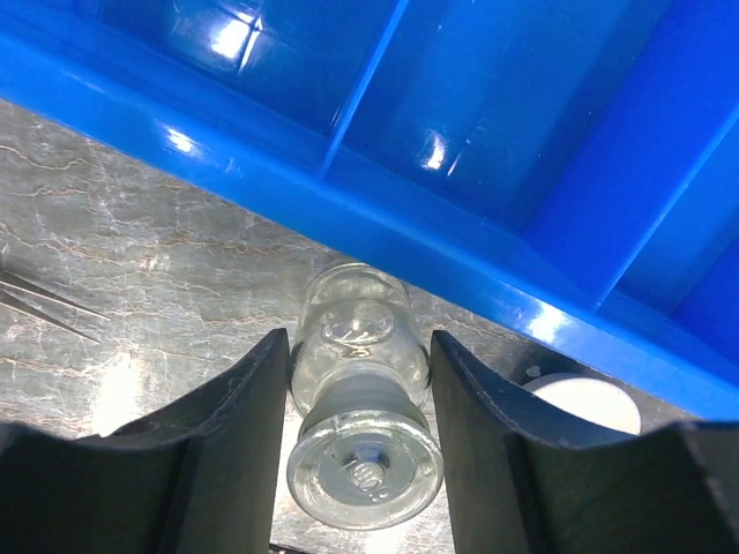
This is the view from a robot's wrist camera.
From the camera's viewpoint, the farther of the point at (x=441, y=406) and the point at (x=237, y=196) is the point at (x=441, y=406).
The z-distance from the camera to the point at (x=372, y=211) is 0.09 m.
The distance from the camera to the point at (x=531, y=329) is 0.10 m.
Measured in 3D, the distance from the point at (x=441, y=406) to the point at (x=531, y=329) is 0.03 m.
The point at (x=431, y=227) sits 0.10 m from the camera.
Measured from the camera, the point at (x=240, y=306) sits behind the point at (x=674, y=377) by 0.08 m.
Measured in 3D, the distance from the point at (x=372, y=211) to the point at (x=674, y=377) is 0.08 m.
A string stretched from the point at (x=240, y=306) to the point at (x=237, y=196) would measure 0.11 m.
